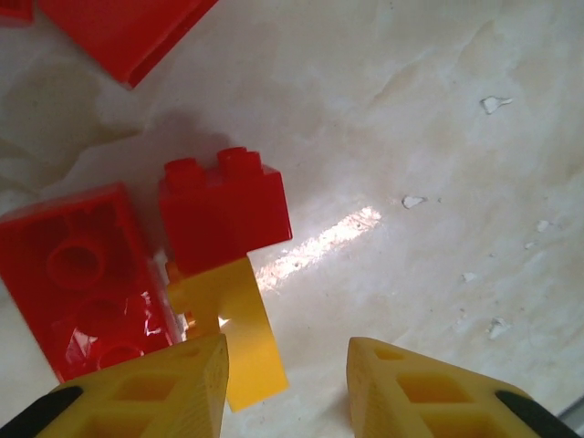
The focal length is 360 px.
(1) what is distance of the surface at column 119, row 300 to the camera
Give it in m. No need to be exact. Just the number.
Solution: 0.10
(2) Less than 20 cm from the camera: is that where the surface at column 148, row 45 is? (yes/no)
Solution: Yes.
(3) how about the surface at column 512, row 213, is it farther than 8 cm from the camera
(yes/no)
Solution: Yes.
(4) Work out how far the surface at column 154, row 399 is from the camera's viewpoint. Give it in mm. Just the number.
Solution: 73
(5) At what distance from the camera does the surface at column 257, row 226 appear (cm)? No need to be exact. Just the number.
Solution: 9
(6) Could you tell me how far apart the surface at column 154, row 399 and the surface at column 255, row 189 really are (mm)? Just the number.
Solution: 52
